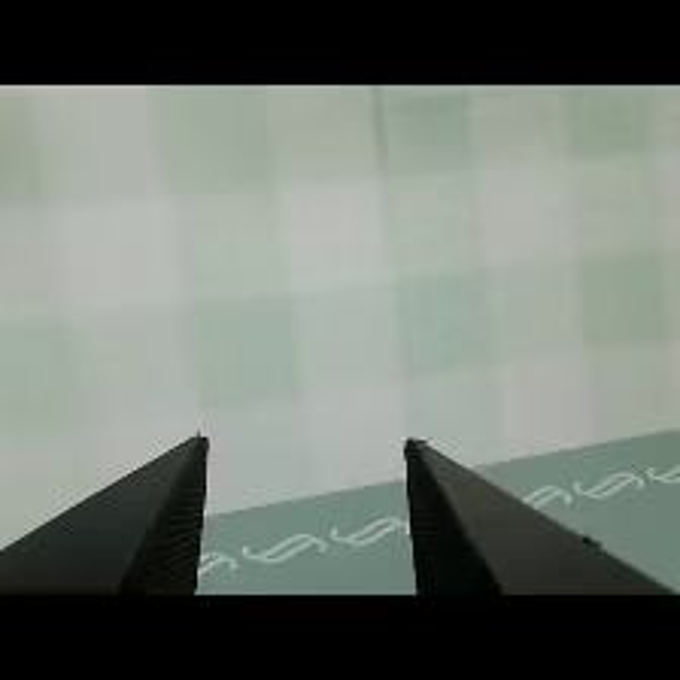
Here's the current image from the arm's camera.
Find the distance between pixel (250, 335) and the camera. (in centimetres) 27.1
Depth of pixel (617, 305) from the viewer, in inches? 11.9
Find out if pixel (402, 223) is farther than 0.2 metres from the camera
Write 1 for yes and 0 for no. 1
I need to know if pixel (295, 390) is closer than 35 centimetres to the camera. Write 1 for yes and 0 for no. 1
